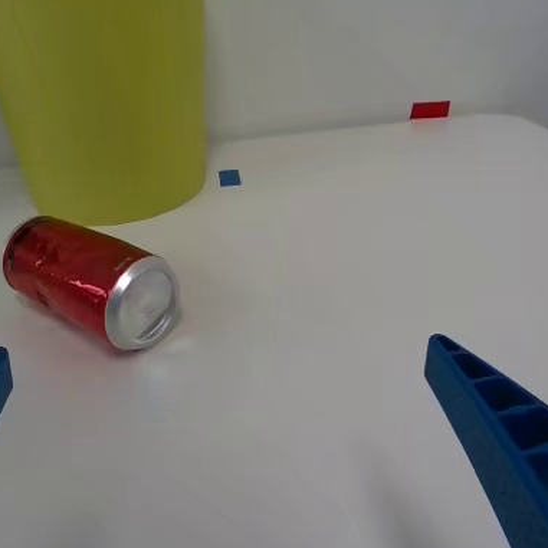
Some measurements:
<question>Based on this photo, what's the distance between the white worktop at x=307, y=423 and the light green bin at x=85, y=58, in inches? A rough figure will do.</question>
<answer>Approx. 11in</answer>
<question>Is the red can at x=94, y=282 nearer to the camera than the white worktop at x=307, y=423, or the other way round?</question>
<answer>The white worktop</answer>
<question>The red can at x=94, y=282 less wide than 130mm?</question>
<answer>Yes</answer>
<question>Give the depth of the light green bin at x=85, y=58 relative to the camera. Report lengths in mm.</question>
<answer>Approx. 391mm</answer>
